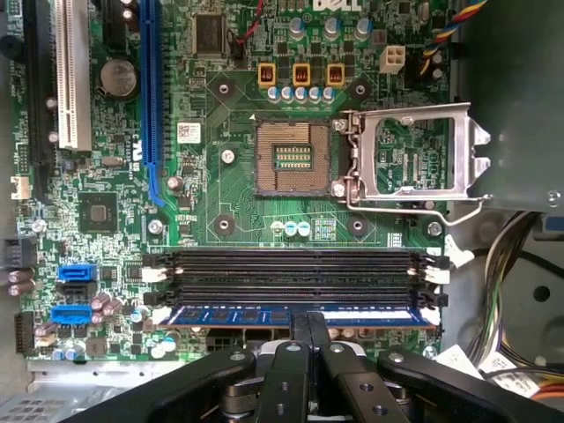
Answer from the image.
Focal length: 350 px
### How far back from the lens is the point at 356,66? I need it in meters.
~0.190 m.

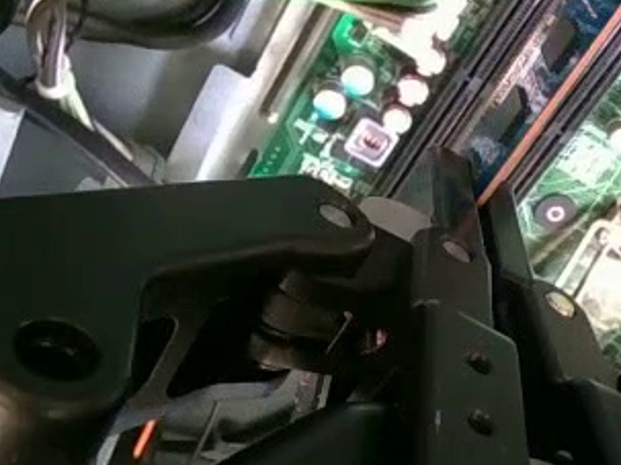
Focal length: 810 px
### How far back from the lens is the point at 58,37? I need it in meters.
~0.176 m.

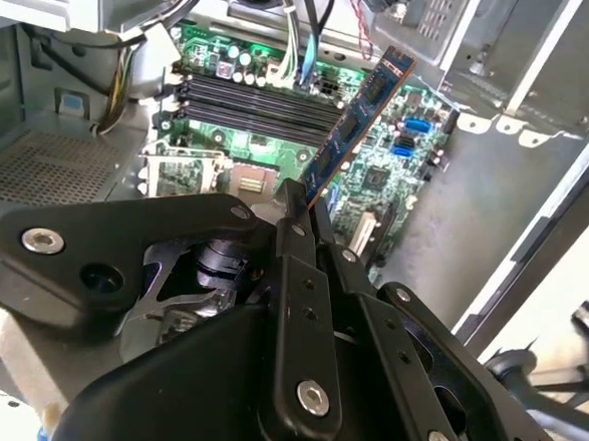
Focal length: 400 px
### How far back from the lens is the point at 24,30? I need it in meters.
~0.282 m.

